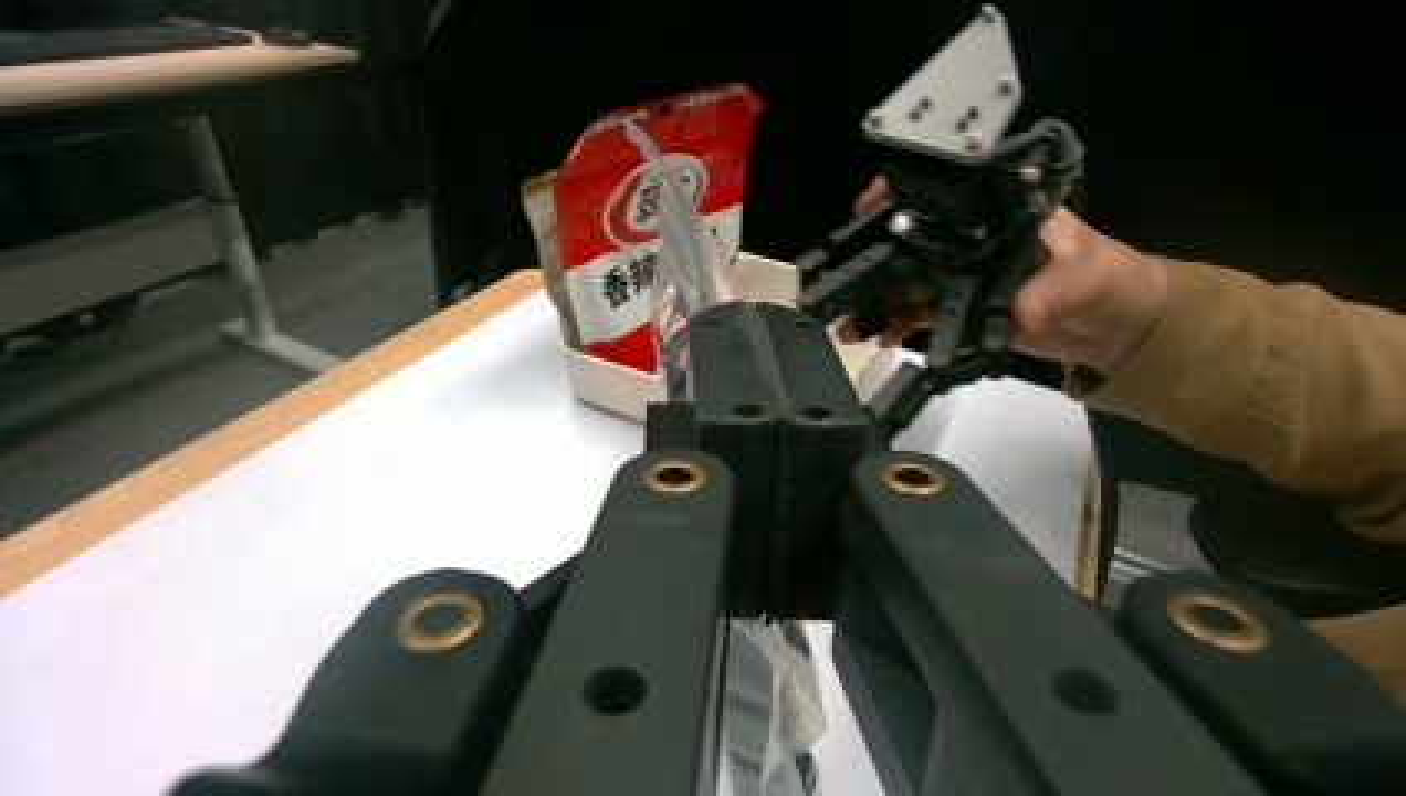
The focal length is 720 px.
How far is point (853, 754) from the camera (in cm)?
32.6
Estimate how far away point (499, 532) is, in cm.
43.1
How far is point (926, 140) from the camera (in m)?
0.287
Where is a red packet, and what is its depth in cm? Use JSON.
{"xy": [701, 124], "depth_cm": 47.0}
